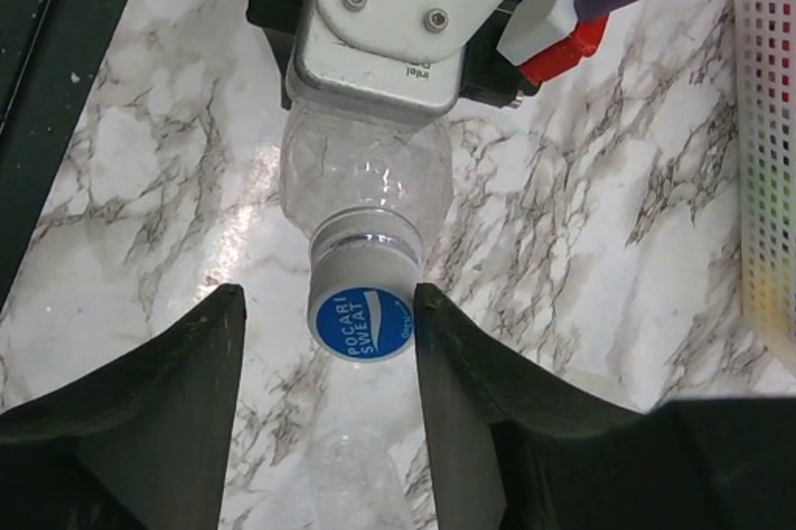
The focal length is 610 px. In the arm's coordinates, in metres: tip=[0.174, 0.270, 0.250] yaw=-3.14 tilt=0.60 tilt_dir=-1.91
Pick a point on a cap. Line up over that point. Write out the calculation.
Cap: pixel (367, 249)
Where the gripper would land: (326, 295)
Gap right in the image ≈ 0.012 m
Gap up in the image ≈ 0.009 m
Image right, in the arm's axes = (cos(yaw), sin(yaw)) = (cos(-3.14), sin(-3.14)) = (-1.000, -0.002)
Image up, in the arm's axes = (-sin(yaw), cos(yaw)) = (0.002, -1.000)
Move = gap right × image right + gap up × image up = 0.012 × (-1.000, -0.002) + 0.009 × (0.002, -1.000) = (-0.012, -0.009) m
Target = tip + move = (0.174, 0.270) + (-0.012, -0.009) = (0.162, 0.261) m
Distance to move = √((-0.012)² + (-0.009)²) = 0.015 m
Lined up to begin with (within 0.02 m)? 0.015 < 0.02, so yes
